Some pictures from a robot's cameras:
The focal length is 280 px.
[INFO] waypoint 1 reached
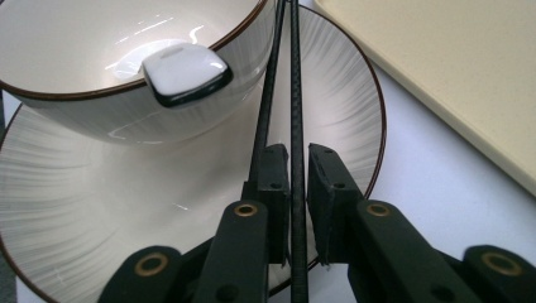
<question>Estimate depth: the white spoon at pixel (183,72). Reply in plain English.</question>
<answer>Depth: 0.060 m.</answer>
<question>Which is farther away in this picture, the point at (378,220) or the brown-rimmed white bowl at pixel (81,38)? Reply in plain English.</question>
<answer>That's the brown-rimmed white bowl at pixel (81,38).</answer>
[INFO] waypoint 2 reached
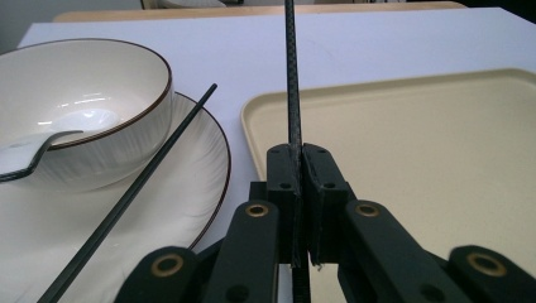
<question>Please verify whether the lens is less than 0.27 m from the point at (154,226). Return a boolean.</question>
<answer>true</answer>
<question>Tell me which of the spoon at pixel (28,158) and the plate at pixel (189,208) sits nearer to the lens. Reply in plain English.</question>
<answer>The closer one is the spoon.</answer>
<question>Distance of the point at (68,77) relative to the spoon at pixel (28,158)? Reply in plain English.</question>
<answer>I get 0.118 m.</answer>
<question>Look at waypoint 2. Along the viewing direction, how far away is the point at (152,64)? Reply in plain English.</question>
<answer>The point at (152,64) sits about 0.190 m away.</answer>
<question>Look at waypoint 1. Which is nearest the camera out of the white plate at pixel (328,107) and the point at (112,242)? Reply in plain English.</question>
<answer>The point at (112,242) is closer.</answer>
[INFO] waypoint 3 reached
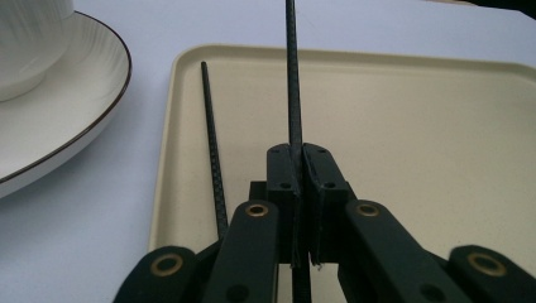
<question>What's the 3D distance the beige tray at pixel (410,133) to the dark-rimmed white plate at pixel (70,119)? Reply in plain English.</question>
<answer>Estimated: 0.221 m.</answer>
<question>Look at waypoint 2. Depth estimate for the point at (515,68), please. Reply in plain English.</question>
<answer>I'd estimate 0.336 m.</answer>
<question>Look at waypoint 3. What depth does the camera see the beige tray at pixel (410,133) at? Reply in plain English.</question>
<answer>Estimated at 0.199 m.</answer>
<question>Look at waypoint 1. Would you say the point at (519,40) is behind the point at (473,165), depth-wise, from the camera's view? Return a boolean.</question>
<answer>true</answer>
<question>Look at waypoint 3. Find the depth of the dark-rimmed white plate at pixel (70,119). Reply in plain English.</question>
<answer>It's about 0.155 m away.</answer>
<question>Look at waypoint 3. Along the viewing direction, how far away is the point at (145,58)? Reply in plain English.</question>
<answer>0.217 m, roughly.</answer>
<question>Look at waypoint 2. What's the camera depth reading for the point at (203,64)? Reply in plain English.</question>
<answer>Roughly 0.313 m.</answer>
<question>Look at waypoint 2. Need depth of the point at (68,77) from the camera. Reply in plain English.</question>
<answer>Estimated at 0.191 m.</answer>
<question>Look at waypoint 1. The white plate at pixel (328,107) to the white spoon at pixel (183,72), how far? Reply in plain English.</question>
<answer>Roughly 0.100 m.</answer>
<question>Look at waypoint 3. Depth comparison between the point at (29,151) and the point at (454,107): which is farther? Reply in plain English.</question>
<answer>The point at (454,107).</answer>
